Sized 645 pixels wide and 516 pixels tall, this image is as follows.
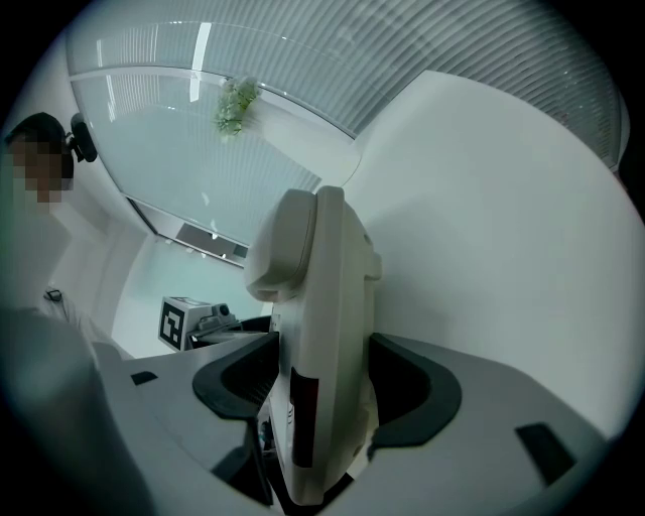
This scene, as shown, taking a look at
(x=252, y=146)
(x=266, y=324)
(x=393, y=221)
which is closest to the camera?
(x=393, y=221)

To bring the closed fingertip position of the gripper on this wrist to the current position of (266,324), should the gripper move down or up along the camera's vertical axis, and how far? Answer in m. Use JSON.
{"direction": "down", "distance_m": 0.058}

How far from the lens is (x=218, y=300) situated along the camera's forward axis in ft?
5.375

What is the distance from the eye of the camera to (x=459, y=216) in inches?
3.26

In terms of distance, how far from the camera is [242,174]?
1.898 ft

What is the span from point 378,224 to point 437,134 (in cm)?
12.1

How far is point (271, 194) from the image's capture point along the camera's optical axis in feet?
2.178

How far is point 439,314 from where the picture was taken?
0.076 meters

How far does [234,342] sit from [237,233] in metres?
1.124

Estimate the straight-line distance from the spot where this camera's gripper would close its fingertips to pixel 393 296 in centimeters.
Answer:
6.7

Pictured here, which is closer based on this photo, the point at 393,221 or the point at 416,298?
the point at 416,298

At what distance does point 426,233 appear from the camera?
4.11 inches

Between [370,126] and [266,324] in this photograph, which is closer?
[266,324]

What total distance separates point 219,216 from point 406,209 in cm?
107.1

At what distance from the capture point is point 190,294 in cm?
146.6

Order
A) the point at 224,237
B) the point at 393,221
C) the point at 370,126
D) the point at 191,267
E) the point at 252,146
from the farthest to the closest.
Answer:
the point at 191,267
the point at 224,237
the point at 252,146
the point at 370,126
the point at 393,221

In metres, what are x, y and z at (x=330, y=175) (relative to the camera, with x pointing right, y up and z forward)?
(0.014, 0.161, 0.284)

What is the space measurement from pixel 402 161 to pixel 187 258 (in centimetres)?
230.2

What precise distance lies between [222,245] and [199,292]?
689 mm

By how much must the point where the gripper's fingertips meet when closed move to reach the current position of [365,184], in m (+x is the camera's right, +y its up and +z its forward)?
(0.073, 0.164, 0.113)

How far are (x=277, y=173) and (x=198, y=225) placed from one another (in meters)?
0.905

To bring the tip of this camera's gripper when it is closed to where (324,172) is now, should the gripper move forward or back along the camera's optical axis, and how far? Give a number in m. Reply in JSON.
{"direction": "forward", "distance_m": 0.175}

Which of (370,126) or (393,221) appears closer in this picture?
(393,221)

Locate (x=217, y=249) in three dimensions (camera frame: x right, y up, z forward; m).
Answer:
(-1.413, 0.087, 1.793)

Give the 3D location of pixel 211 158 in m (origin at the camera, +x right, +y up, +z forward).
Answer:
(-0.486, 0.423, 0.506)

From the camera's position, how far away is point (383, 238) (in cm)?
14.9

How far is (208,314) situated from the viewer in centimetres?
17.9
